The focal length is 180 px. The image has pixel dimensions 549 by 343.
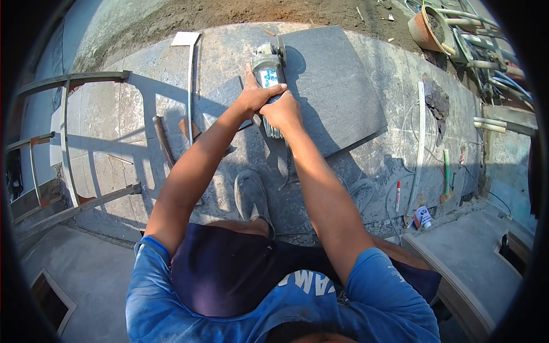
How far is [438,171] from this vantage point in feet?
2.11

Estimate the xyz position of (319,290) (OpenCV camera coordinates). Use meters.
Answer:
(0.073, 0.185, 0.232)

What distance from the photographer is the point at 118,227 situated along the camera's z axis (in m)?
0.60

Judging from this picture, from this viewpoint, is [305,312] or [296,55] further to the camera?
[296,55]

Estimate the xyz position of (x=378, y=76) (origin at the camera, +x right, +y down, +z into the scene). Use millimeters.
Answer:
(414, -391, 525)

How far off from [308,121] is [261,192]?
25.8 cm

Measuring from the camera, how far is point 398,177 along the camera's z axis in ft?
2.06

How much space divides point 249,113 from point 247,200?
282 millimetres

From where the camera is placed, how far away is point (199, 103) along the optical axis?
512 millimetres

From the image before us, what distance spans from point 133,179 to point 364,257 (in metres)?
0.80

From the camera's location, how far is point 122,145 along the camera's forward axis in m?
0.52

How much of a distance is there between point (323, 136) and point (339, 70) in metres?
0.22

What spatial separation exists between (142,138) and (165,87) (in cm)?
21.2

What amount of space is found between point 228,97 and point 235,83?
0.168 ft

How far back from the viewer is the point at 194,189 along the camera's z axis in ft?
0.98

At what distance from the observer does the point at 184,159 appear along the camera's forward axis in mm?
292

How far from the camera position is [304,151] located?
31.8 centimetres

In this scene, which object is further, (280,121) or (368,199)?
(368,199)

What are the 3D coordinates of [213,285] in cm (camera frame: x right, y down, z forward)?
(-6.5, 11.8, 15.3)

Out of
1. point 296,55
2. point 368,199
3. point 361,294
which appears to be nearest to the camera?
point 361,294

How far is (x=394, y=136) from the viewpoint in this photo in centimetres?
58.6

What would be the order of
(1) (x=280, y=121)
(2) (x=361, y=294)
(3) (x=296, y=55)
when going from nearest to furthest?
(2) (x=361, y=294) < (1) (x=280, y=121) < (3) (x=296, y=55)
